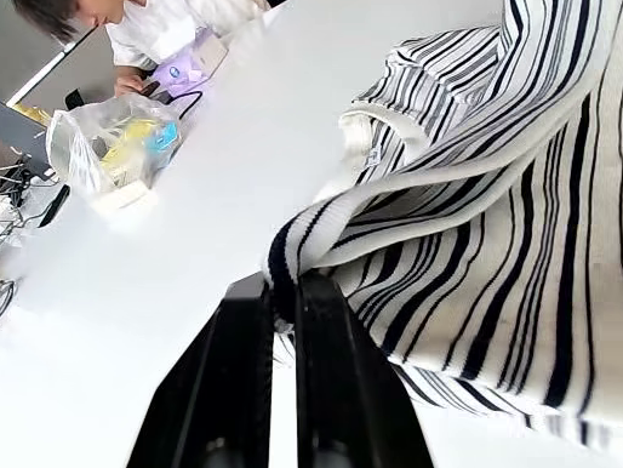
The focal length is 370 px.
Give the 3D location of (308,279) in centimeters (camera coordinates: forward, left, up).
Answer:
(8.4, 0.1, -1.1)

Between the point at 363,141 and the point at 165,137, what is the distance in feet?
1.386

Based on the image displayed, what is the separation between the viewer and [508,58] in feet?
0.844

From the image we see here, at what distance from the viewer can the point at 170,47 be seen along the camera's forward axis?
0.794 metres

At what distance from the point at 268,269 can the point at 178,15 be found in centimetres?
110.0

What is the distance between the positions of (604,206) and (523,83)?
10.4 cm

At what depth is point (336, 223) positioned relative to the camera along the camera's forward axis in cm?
9.6

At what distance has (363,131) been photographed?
0.309m

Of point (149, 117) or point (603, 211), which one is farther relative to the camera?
point (149, 117)

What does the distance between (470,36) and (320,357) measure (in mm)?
334

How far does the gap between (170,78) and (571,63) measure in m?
0.758

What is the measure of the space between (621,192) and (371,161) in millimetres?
149

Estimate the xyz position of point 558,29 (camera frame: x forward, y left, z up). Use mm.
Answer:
(234, -146, 120)

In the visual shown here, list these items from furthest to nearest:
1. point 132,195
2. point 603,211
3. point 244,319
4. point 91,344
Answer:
point 132,195
point 91,344
point 603,211
point 244,319

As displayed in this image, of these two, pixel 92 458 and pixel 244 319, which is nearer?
pixel 244 319

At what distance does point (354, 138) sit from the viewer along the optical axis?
12.36 inches

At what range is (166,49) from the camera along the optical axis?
797 mm

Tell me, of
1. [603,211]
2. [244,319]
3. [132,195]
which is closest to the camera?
[244,319]

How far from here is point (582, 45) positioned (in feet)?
0.725

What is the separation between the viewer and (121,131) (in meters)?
0.607

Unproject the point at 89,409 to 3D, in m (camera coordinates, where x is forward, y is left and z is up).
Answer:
(0.301, 0.194, -0.153)

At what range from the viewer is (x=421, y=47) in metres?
0.341

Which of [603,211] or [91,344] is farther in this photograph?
[91,344]
